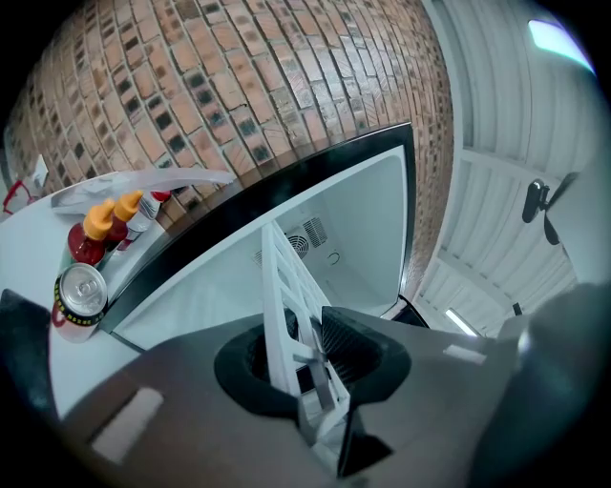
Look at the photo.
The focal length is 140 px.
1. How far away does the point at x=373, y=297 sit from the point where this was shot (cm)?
36.3 cm
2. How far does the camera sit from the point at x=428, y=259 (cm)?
149.1 cm
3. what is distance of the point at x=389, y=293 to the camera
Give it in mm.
325 mm
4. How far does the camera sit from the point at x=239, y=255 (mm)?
327 mm
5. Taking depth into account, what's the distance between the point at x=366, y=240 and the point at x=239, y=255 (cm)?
29.4 cm
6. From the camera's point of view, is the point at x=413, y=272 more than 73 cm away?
Yes
